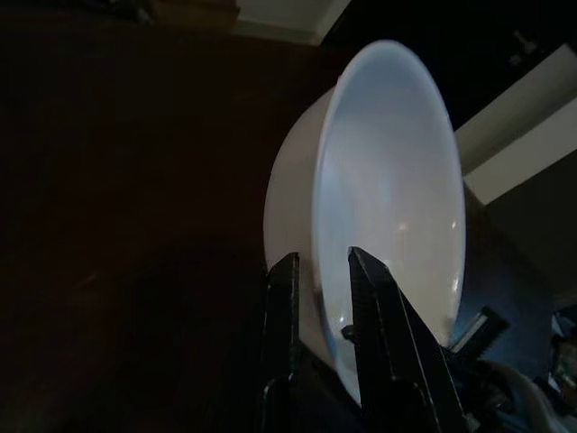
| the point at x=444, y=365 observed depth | 7.0 cm |
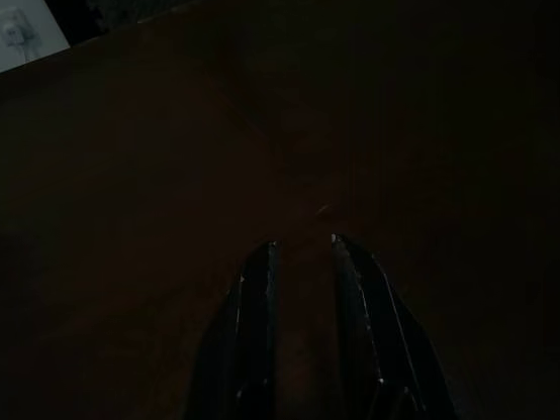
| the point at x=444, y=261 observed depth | 18.4 cm |
